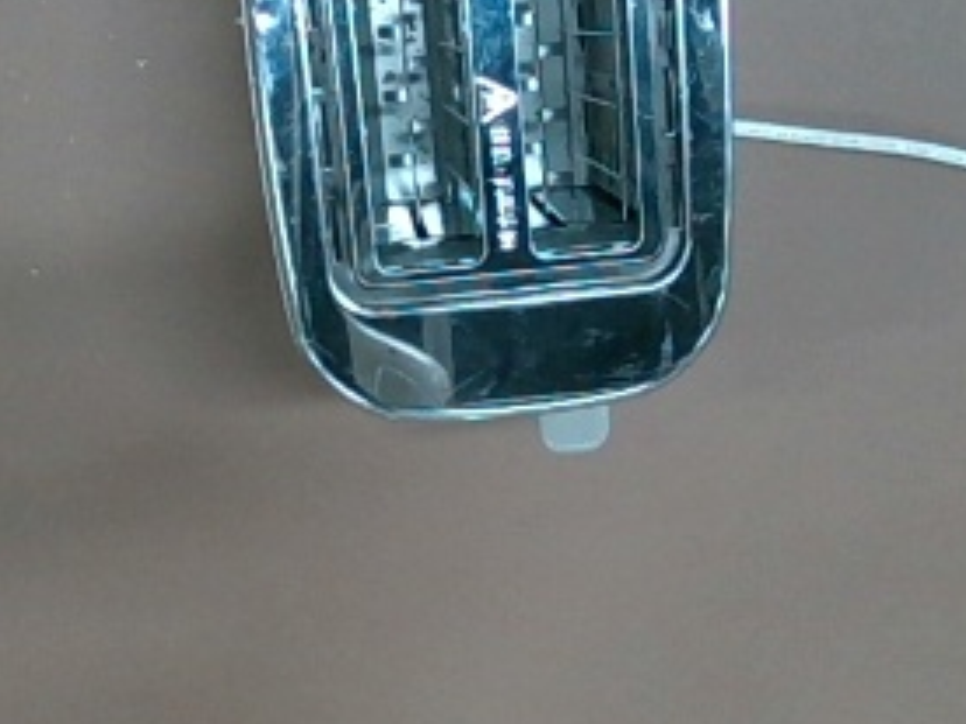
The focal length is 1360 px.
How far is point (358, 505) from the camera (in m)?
0.656
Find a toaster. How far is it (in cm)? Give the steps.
Location: (481, 12)
Edges: (250, 57), (725, 33)
Span in the image = √((725 − 250)² + (57 − 33)²) = 476 px
True span ≈ 15.3 cm
Depth = focal length × true span / span in the image = 1360 × 15.3 / 476 = 43.7 cm
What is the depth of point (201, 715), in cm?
68.0
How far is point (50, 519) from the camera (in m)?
0.658
